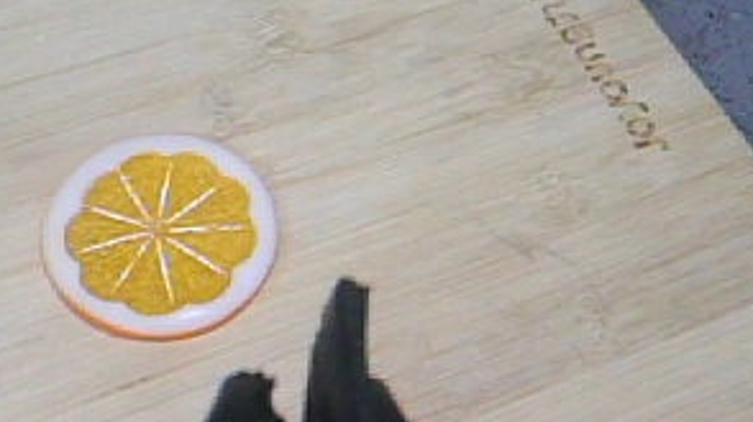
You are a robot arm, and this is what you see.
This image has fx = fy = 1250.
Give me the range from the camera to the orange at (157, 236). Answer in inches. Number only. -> 12.1
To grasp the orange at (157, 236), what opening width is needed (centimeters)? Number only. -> 5.6
